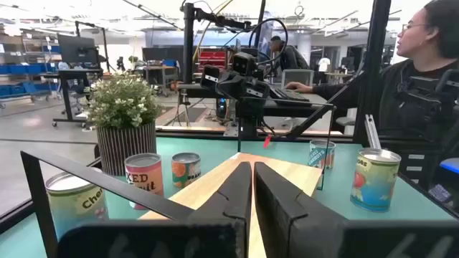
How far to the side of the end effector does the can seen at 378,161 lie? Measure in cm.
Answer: right 23.7 centimetres
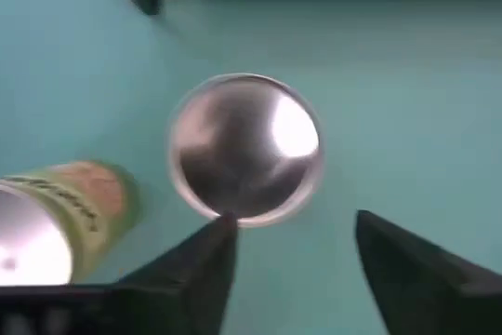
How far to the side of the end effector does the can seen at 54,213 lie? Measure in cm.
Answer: left 10.8 centimetres
